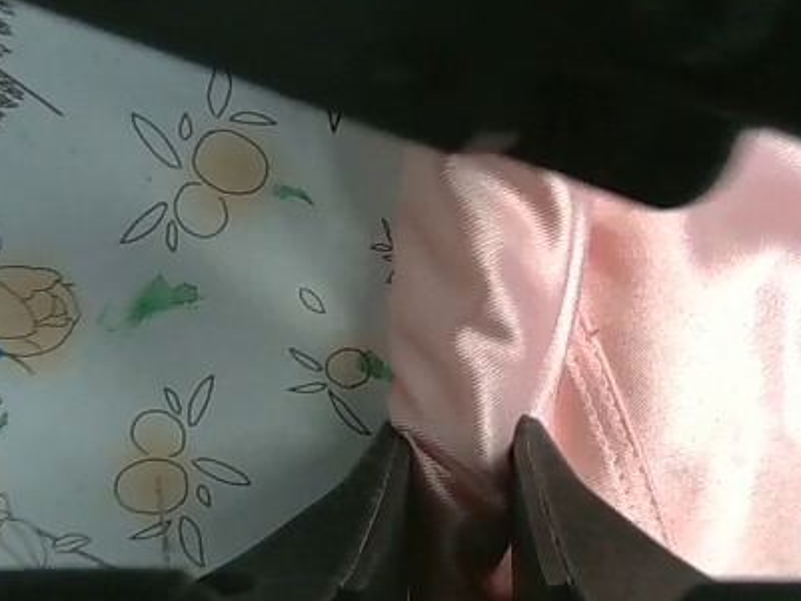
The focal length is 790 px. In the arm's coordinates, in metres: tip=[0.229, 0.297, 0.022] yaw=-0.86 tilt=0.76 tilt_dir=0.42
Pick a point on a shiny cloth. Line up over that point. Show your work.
Shiny cloth: pixel (788, 368)
Where the gripper would land: (464, 439)
Gap right in the picture ≈ 0.077 m
Gap up in the picture ≈ 0.008 m
Picture right, in the arm's axes = (cos(yaw), sin(yaw)) = (cos(-0.86), sin(-0.86)) = (0.652, -0.758)
Picture up, in the arm's axes = (-sin(yaw), cos(yaw)) = (0.758, 0.652)
Move = gap right · picture right + gap up · picture up = 0.077 · (0.652, -0.758) + 0.008 · (0.758, 0.652) = (0.056, -0.053) m
New position = tip + move = (0.229, 0.297) + (0.056, -0.053) = (0.285, 0.244) m
Distance to move = √(0.056² + (-0.053)²) = 0.077 m
Lined up before the move (within 0.02 m)? 0.077 ≥ 0.02, so no
